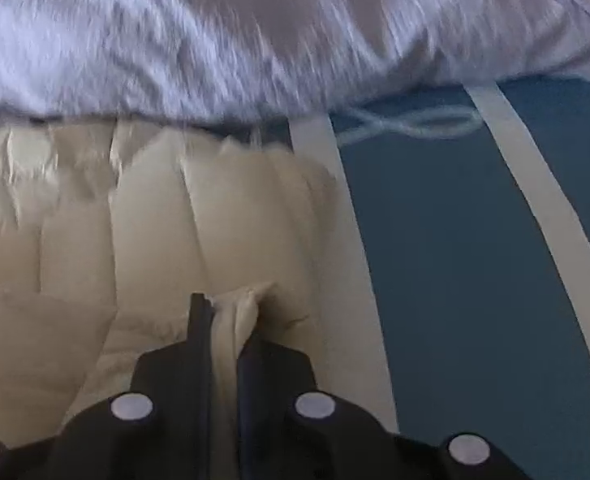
Need depth of the surface at (177, 172) from the camera.
approximately 9.8 in
Need depth of the surface at (252, 223) from the camera.
approximately 8.6 in
Need depth of the surface at (429, 300) from the camera.
approximately 9.5 in
Need depth of the surface at (359, 258) from the camera.
approximately 10.2 in
Need depth of the surface at (515, 32) from the camera.
approximately 11.0 in
Need depth of the surface at (79, 189) from the camera.
approximately 10.8 in
